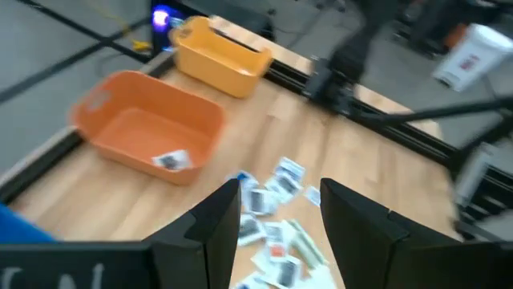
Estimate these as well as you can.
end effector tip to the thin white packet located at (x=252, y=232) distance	32.2 cm
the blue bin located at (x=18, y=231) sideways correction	28.9 cm left
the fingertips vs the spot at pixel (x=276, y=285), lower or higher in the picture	higher
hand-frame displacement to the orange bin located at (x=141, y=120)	22.7 cm left, 6.0 cm down, 36.5 cm forward
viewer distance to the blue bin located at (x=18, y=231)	29.8 cm
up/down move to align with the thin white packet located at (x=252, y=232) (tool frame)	21.1 cm down
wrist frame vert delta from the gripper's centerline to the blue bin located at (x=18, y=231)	13.8 cm down
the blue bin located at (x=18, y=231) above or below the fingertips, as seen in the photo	below
